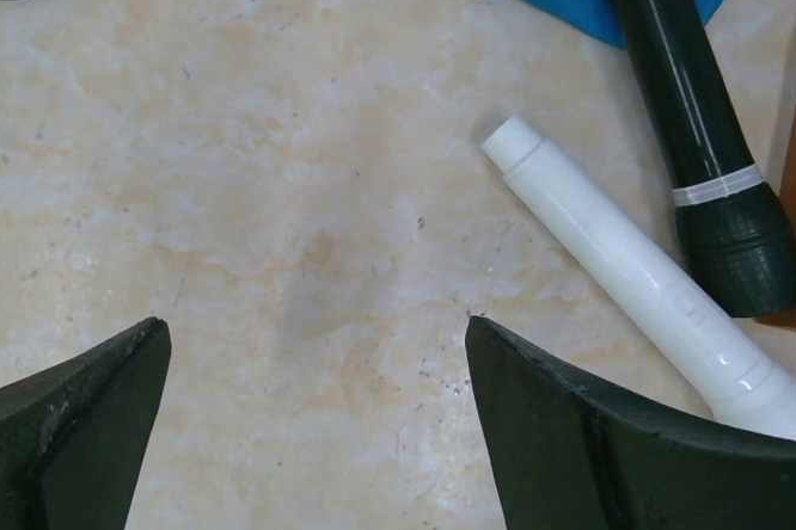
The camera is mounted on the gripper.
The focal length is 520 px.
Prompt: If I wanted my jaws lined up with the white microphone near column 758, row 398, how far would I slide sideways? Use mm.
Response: 202 mm to the right

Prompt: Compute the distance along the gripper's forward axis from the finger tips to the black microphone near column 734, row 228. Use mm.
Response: 83 mm

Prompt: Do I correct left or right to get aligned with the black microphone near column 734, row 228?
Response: Right

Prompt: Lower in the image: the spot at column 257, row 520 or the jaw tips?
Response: The spot at column 257, row 520

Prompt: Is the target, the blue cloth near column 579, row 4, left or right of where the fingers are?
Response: Right

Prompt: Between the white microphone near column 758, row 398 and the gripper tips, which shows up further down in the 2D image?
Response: The white microphone near column 758, row 398

